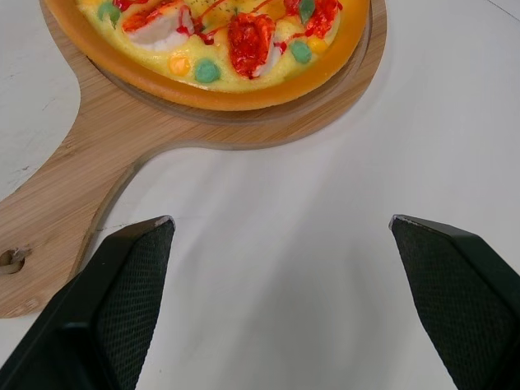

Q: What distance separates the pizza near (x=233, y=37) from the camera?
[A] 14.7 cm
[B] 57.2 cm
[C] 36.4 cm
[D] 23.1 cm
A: [A] 14.7 cm
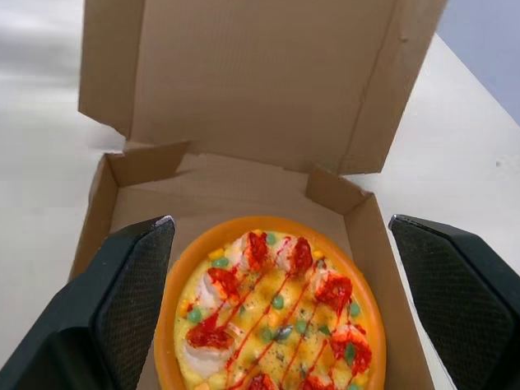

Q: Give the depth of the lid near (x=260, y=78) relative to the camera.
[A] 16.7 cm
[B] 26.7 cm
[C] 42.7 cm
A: [B] 26.7 cm
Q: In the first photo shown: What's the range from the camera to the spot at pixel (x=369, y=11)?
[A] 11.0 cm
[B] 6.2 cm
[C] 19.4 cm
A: [C] 19.4 cm
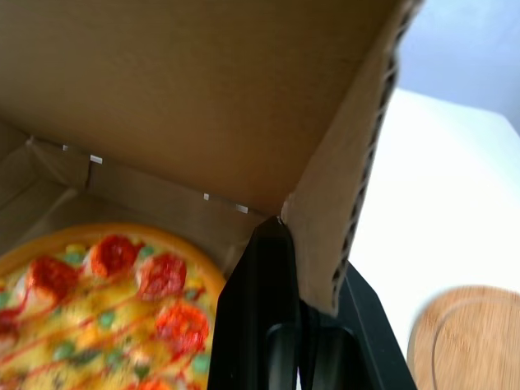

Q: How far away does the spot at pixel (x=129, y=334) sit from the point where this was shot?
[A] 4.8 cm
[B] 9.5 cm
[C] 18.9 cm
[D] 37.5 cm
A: [C] 18.9 cm
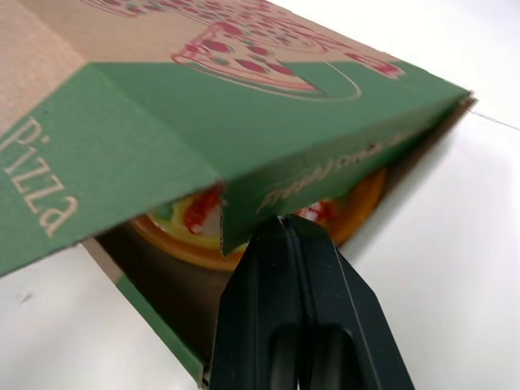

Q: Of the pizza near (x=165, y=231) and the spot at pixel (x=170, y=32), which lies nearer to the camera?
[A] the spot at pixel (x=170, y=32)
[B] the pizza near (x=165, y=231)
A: [A] the spot at pixel (x=170, y=32)
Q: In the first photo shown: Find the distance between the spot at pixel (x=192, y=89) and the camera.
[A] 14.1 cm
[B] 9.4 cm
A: [A] 14.1 cm
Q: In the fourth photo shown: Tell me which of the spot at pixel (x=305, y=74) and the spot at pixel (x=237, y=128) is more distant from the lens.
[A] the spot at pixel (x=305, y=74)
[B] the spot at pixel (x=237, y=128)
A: [A] the spot at pixel (x=305, y=74)
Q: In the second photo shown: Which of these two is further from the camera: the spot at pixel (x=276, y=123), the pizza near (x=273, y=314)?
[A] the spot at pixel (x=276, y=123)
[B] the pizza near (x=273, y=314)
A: [A] the spot at pixel (x=276, y=123)
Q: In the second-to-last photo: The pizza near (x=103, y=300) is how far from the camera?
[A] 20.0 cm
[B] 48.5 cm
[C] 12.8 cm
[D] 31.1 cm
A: [A] 20.0 cm
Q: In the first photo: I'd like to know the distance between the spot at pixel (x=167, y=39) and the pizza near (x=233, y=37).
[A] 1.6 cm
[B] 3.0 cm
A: [B] 3.0 cm
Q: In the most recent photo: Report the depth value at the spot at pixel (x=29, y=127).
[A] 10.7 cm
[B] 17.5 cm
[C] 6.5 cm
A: [C] 6.5 cm
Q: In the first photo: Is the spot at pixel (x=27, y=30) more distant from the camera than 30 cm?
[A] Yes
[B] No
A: [B] No
